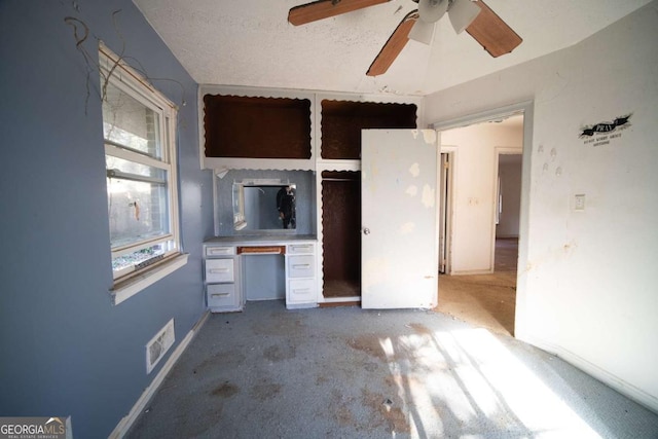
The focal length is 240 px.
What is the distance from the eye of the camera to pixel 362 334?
7.11 feet

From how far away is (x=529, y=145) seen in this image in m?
1.94

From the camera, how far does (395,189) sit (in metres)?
2.53

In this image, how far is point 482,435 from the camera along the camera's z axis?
4.03 ft

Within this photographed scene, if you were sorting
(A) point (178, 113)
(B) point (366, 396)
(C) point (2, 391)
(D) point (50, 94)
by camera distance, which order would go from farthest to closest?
(A) point (178, 113)
(B) point (366, 396)
(D) point (50, 94)
(C) point (2, 391)

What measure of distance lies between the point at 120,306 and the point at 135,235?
45 centimetres

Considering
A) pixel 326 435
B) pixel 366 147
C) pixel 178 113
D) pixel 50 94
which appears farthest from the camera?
pixel 366 147

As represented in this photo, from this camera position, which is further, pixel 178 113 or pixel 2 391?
pixel 178 113

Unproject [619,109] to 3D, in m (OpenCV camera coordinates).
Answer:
(1.82, -0.69, 1.50)

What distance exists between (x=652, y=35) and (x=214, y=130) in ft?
11.3

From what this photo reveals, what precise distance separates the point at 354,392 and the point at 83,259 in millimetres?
1590

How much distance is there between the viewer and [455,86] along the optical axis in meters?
2.39

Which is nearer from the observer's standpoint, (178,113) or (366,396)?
(366,396)

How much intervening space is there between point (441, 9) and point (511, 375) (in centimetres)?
226

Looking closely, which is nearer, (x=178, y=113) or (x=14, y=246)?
(x=14, y=246)

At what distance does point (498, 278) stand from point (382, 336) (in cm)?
254

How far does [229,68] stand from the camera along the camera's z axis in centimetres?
215

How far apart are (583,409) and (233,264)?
279cm

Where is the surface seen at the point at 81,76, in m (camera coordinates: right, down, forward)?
(-1.05, -0.61, 1.02)

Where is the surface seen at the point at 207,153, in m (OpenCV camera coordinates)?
(-1.30, -0.70, 2.55)

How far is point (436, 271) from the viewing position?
2.63m

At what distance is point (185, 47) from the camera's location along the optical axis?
5.98 ft

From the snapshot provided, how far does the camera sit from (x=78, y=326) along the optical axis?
0.98 meters
